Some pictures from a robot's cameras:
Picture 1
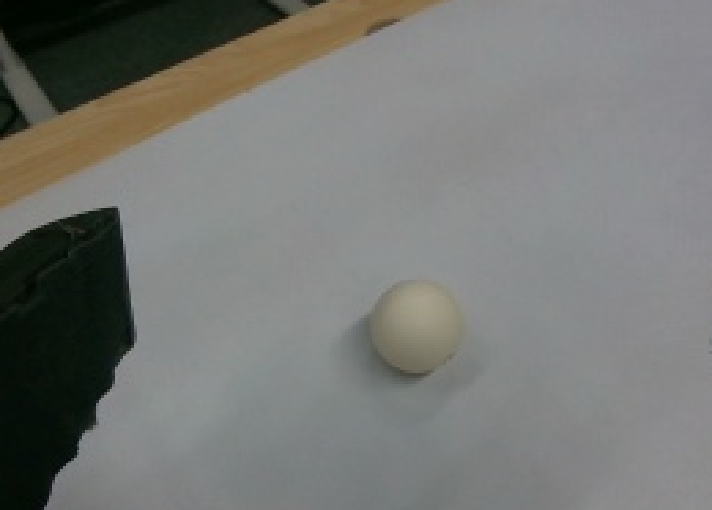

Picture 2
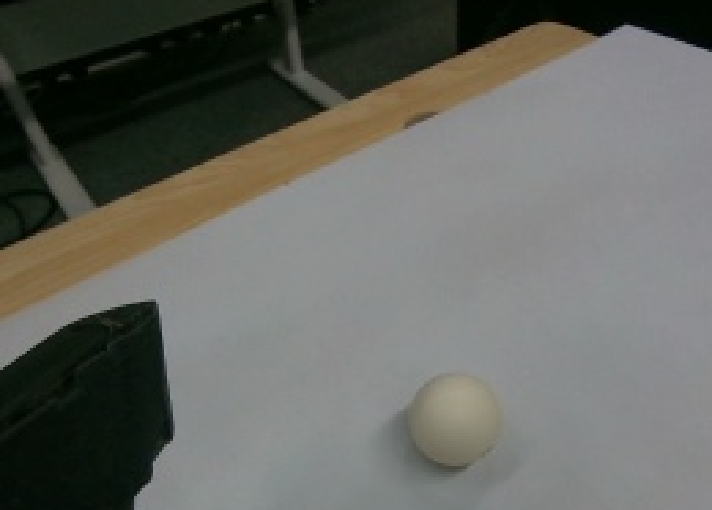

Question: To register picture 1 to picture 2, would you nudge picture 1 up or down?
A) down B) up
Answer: A) down

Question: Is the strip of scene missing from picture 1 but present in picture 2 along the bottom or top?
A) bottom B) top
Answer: B) top

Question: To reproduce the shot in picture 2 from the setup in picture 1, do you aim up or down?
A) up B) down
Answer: A) up

